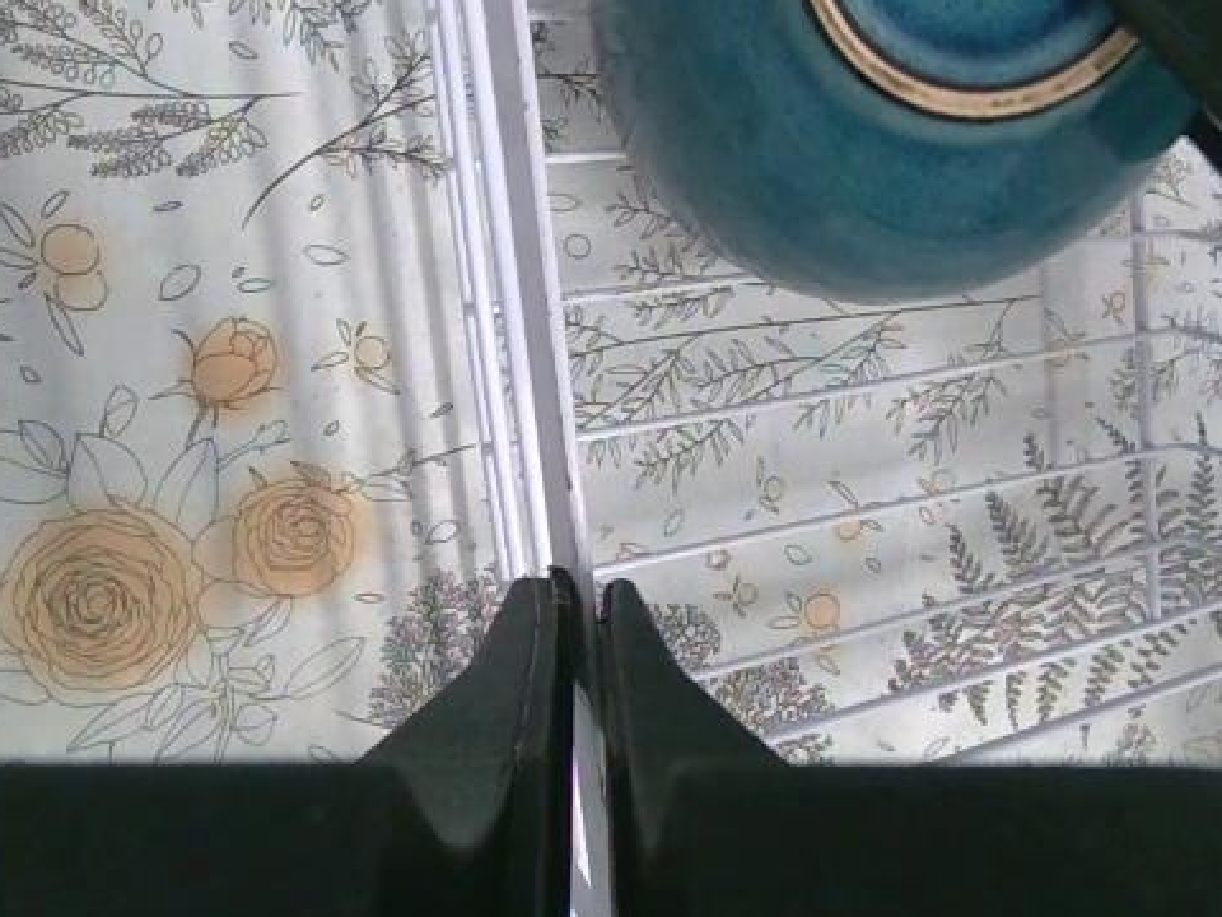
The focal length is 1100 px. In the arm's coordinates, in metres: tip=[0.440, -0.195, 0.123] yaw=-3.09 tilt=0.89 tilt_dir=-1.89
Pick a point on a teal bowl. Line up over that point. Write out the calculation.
Teal bowl: pixel (892, 103)
Going straight down, the gripper lands at: (390, 505)
Gap right in the image ≈ 0.054 m
Gap up in the image ≈ 0.072 m
Image right, in the arm's axes = (cos(yaw), sin(yaw)) = (cos(-3.09), sin(-3.09)) = (-0.999, -0.052)
Image up, in the arm's axes = (-sin(yaw), cos(yaw)) = (0.052, -0.999)
Move = gap right · image right + gap up · image up = 0.054 · (-0.999, -0.052) + 0.072 · (0.052, -0.999) = (-0.050, -0.075) m
Target = tip + move = (0.440, -0.195) + (-0.050, -0.075) = (0.390, -0.270) m
Distance to move = √((-0.050)² + (-0.075)²) = 0.090 m
Lined up before the move (within 0.02 m)? 0.090 ≥ 0.02, so no
